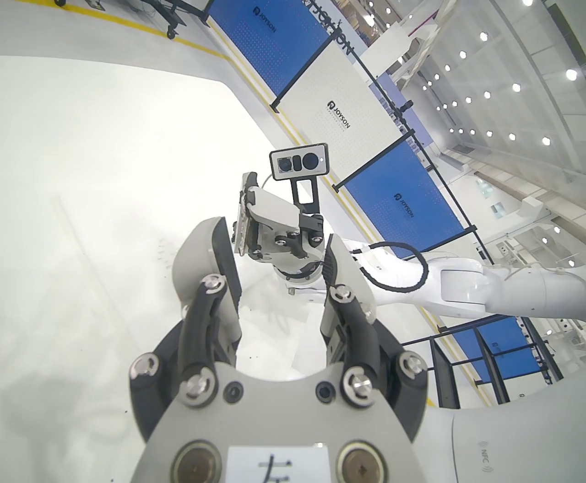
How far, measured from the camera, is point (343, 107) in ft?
8.963

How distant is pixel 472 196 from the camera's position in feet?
16.528

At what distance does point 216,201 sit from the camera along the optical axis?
0.398 meters

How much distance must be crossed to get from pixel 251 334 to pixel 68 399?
8.40 inches

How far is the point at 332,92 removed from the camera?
269.4 cm

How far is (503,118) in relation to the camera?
4758mm

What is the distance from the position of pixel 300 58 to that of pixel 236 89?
3.069 ft

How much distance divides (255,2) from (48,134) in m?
3.589

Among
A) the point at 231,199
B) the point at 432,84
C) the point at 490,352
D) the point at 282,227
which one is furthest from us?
the point at 432,84

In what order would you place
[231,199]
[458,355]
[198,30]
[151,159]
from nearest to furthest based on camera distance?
[151,159]
[231,199]
[198,30]
[458,355]

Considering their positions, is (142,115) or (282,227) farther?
(142,115)

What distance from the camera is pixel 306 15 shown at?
2398 millimetres

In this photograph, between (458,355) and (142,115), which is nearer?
(142,115)

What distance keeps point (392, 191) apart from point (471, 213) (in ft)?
10.979

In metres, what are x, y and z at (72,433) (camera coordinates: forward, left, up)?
(0.158, 0.175, -0.157)

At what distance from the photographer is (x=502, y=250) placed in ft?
13.839

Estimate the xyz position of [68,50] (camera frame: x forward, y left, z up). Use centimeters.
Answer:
(107.9, 122.5, 109.1)

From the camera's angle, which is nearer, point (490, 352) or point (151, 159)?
point (151, 159)

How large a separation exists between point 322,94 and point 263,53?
3.150 feet

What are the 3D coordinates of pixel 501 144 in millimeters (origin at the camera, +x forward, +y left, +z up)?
(5240, -5623, 2534)

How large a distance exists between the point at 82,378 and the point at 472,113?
27.050 ft

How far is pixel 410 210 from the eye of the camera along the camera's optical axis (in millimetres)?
3075

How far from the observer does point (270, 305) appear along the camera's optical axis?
0.390 meters
